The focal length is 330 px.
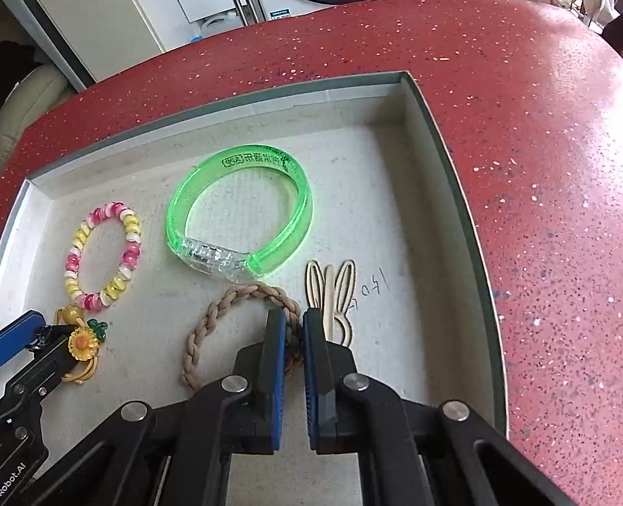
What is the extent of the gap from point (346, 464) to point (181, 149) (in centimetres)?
18.8

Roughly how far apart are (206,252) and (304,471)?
103 mm

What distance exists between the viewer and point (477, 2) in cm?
22.7

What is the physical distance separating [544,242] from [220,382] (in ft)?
0.498

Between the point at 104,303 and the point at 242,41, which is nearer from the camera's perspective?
the point at 104,303

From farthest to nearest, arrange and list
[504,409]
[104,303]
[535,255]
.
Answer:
1. [104,303]
2. [535,255]
3. [504,409]

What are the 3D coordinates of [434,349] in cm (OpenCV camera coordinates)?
(4.9, 3.8, 11.9)

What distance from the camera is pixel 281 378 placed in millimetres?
84

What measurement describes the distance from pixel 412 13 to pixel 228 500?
14.50 inches

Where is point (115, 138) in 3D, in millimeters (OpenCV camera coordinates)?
(-124, -72, 171)

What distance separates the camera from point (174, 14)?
768 millimetres

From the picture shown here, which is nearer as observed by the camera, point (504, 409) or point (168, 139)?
point (504, 409)

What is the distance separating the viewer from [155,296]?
150 millimetres

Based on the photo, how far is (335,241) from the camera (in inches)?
5.74

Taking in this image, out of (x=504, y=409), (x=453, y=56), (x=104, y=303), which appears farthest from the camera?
(x=453, y=56)

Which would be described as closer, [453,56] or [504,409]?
[504,409]

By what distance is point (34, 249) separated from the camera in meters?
0.189

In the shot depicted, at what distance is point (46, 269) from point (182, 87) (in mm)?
185

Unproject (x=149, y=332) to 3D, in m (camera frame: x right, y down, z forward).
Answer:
(-0.079, 0.040, 0.143)

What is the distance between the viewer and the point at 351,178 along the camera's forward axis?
0.520ft

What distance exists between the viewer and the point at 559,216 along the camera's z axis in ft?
0.435

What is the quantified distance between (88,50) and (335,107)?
3.024 ft

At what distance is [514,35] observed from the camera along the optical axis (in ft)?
0.647
